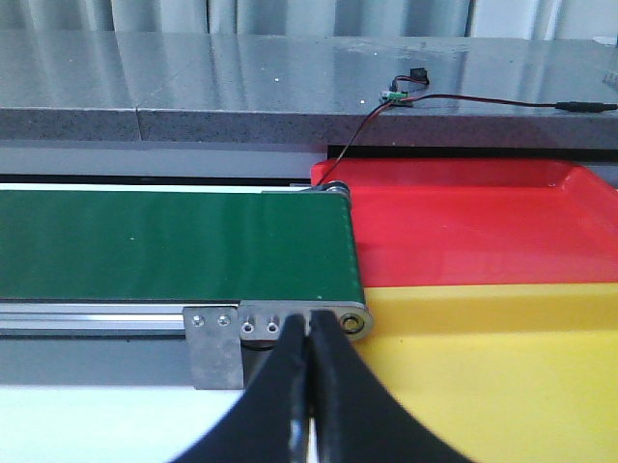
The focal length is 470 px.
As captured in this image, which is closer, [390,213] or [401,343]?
[401,343]

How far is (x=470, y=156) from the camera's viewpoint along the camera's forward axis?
1.922ft

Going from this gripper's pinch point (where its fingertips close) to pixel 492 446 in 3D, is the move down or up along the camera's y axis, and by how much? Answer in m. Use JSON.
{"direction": "down", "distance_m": 0.099}

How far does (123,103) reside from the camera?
563 mm

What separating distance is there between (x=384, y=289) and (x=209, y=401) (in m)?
0.148

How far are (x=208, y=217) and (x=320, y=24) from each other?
0.873 metres

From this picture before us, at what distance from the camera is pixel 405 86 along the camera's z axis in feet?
2.048

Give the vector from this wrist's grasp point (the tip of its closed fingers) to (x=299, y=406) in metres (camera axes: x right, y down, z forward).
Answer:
(-0.004, -0.003, -0.042)

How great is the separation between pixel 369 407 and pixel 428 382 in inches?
10.58

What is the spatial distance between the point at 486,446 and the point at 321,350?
0.238m

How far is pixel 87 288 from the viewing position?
0.297 m

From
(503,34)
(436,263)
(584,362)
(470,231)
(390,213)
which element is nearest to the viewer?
(584,362)

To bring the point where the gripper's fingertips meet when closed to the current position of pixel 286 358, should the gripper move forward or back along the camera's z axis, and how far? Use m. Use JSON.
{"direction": "back", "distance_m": 0.027}

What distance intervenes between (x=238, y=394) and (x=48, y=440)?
114 mm

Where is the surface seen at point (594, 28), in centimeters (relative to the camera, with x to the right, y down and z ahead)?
(65.3, -43.5, 108.5)

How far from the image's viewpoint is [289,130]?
0.552 m

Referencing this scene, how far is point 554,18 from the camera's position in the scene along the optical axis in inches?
41.81

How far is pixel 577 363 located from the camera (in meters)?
0.336

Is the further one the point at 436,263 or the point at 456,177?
the point at 456,177

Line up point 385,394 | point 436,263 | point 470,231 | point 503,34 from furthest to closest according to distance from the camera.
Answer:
point 503,34 > point 470,231 > point 436,263 > point 385,394

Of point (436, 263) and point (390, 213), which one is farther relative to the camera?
point (390, 213)

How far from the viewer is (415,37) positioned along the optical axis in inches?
43.32

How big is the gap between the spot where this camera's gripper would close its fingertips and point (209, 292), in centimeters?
19.0

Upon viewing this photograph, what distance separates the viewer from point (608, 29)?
108.6 cm

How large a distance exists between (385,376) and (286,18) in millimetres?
990

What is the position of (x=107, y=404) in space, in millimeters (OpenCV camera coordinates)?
(-127, 118, 307)

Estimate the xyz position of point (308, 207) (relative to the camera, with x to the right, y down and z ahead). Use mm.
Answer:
(2, -10, 396)
